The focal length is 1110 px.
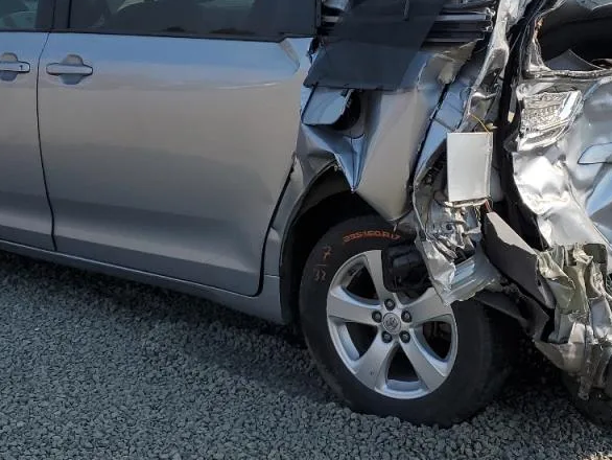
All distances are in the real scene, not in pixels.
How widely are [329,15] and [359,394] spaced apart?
1340mm

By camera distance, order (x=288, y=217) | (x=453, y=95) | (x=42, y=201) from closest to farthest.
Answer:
(x=453, y=95) < (x=288, y=217) < (x=42, y=201)

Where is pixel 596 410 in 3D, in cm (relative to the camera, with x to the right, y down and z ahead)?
(94, 58, 364)

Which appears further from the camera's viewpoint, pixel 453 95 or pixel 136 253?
pixel 136 253

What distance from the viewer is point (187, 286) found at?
4447 mm

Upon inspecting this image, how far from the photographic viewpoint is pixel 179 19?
4.34 m

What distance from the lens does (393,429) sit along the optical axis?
12.6 feet

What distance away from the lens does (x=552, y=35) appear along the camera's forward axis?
4.41 m

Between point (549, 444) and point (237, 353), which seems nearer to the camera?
point (549, 444)

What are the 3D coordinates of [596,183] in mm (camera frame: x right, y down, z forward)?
(948, -152, 3615)

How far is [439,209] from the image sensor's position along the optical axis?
337 cm

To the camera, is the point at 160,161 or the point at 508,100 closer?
the point at 508,100

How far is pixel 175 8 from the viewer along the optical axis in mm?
4364

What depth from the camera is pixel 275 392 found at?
13.7 feet

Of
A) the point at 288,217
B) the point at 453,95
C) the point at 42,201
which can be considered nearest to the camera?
the point at 453,95

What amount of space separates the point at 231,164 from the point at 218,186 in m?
0.12

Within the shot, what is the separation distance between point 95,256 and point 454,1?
2008 mm

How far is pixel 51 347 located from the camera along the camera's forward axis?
459 centimetres

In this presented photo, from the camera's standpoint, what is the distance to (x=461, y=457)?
12.1ft

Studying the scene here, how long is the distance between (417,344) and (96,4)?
1.99 m

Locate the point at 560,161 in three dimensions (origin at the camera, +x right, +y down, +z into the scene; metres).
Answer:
(0.81, -0.22, 3.54)

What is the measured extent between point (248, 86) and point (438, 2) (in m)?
0.83

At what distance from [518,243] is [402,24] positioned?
0.78 meters
